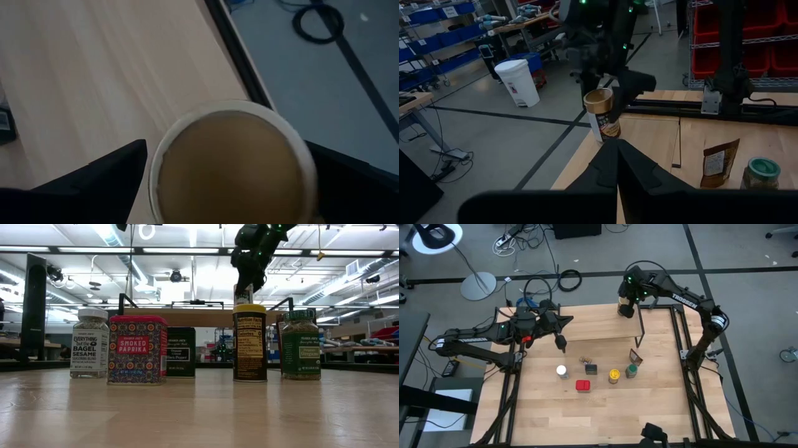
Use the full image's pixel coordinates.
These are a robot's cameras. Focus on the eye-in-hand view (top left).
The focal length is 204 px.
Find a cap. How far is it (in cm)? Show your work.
Pixel: (231, 164)
Endpoints: (152, 161), (313, 161)
Apparent span = 313 - 152 = 161 px
Real span ≈ 5.9 cm
Distance = focal length * real span / apparent span = 204 * 5.9 / 161 = 7.5 cm
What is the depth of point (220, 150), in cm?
7.6
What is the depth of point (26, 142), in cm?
17.3
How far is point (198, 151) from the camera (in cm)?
7.6
